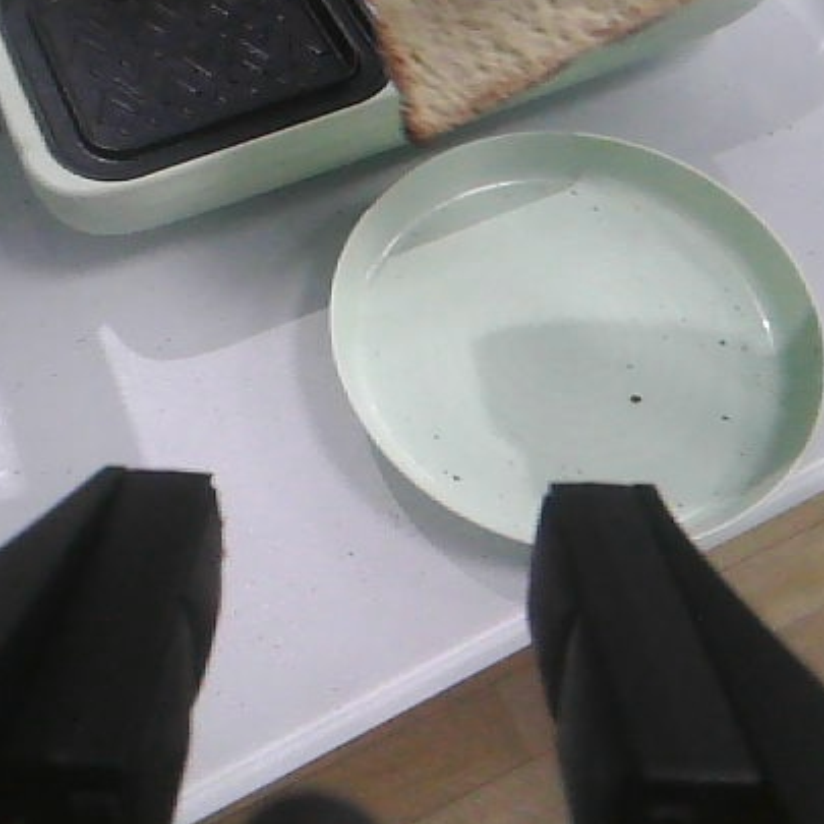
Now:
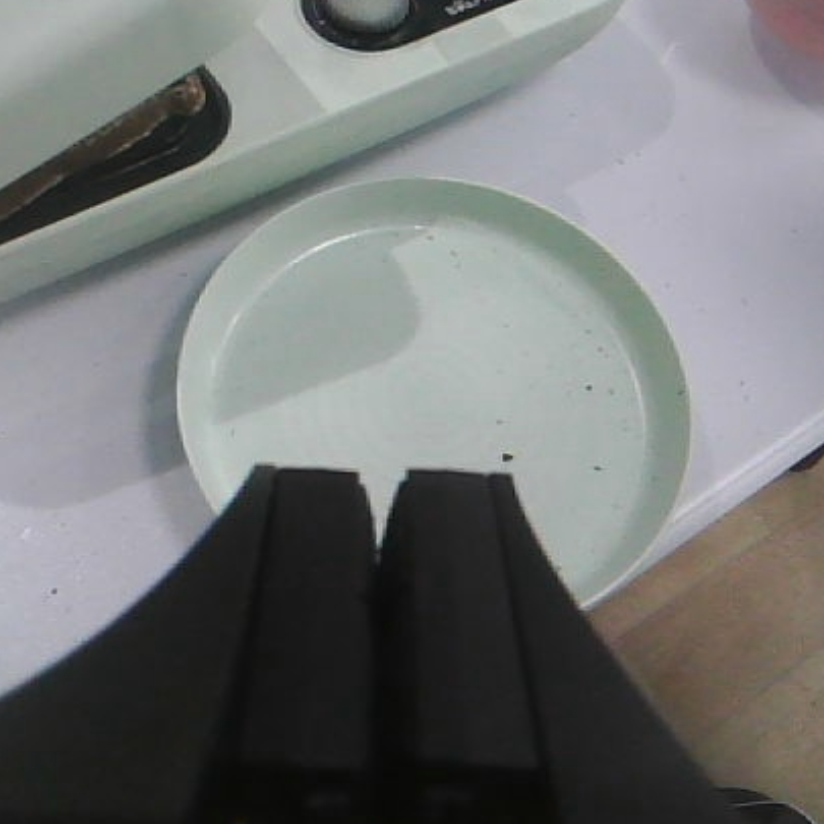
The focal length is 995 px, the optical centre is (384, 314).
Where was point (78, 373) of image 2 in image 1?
[241, 291]
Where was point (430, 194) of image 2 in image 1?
[578, 150]
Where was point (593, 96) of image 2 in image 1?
[746, 71]
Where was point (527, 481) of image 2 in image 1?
[655, 423]
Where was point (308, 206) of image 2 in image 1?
[460, 154]
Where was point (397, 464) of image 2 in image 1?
[529, 396]
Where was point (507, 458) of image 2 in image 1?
[636, 400]
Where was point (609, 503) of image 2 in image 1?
[735, 450]
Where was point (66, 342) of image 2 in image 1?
[232, 263]
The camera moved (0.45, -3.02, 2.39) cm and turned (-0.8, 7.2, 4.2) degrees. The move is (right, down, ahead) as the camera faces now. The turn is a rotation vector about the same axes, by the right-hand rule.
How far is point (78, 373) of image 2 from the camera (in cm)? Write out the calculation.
Same point in image 1: (241, 291)
Lens distortion: small
With the camera's turn undone = (241, 291) rotated by (0.8, -7.2, -4.2) degrees = (108, 292)
Shift in y = 292 − 373 = -81 px
Pixels from centre = 292 − 314 = -22 px
Depth = (focal length × move down − pixels from centre × move ahead) ÷ shift = (995 × (-3.02) − (-22) × 2.39) ÷ (-81) = (-3004.9 − (-52.58)) ÷ (-81) = -2952.32 ÷ (-81) = 36.4 cm
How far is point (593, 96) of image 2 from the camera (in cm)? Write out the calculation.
Same point in image 1: (746, 71)
Lens distortion: small
With the camera's turn undone = (746, 71) rotated by (0.8, -7.2, -4.2) degrees = (593, 45)
Shift in y = 45 − 96 = -51 px
Pixels from centre = 45 − 314 = -269 px
Depth = (focal length × move down − pixels from centre × move ahead) ÷ shift = (995 × (-3.02) − (-269) × 2.39) ÷ (-51) = (-3004.9 − (-642.91)) ÷ (-51) = -2361.99 ÷ (-51) = 46.3 cm
